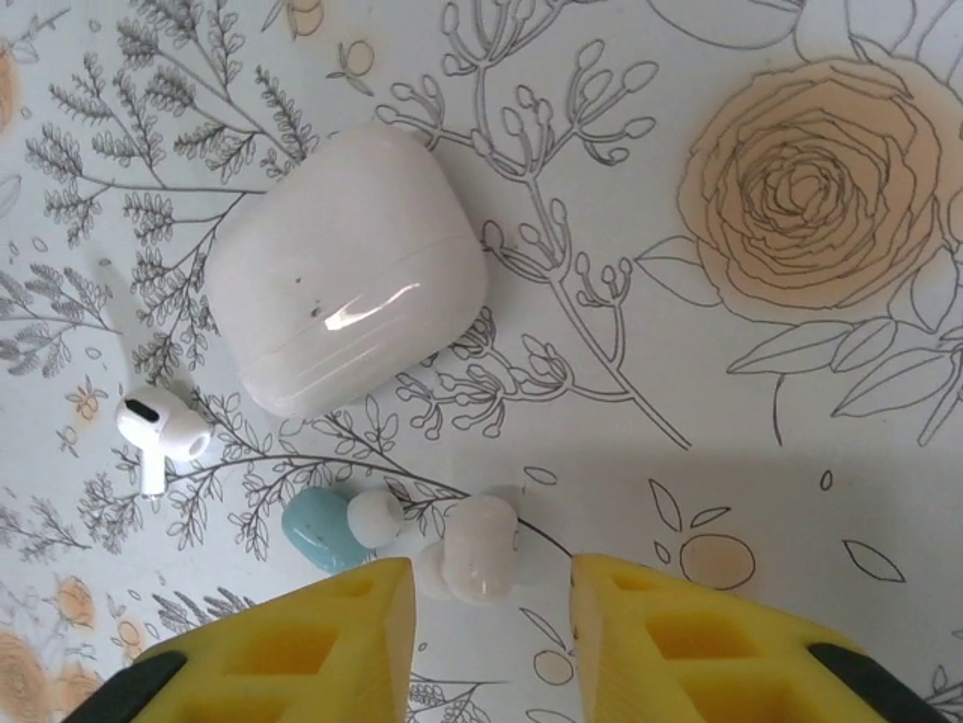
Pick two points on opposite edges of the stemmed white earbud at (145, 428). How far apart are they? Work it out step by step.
Physical span ≈ 2.0 cm
Opposite edges: (121, 402), (177, 461)
Apparent span = √((177 − 121)² + (461 − 402)²) = 81 px
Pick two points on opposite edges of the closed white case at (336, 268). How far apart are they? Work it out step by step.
Physical span ≈ 4.3 cm
Opposite edges: (284, 180), (399, 372)
Apparent span = √((399 − 284)² + (372 − 180)²) = 224 px
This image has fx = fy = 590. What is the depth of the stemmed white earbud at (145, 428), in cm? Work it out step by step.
Depth = focal length × physical span / apparent span = 590 × 2.0 / 81 = 14.6 cm
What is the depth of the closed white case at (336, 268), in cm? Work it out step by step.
Depth = focal length × physical span / apparent span = 590 × 4.3 / 224 = 11.3 cm
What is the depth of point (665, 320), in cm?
10.3
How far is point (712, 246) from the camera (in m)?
0.099
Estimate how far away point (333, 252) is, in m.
0.105
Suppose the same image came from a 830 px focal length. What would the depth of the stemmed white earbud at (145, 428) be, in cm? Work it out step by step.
Depth = focal length × physical span / apparent span = 830 × 2.0 / 81 = 20.5 cm
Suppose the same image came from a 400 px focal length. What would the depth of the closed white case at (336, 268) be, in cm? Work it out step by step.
Depth = focal length × physical span / apparent span = 400 × 4.3 / 224 = 7.7 cm
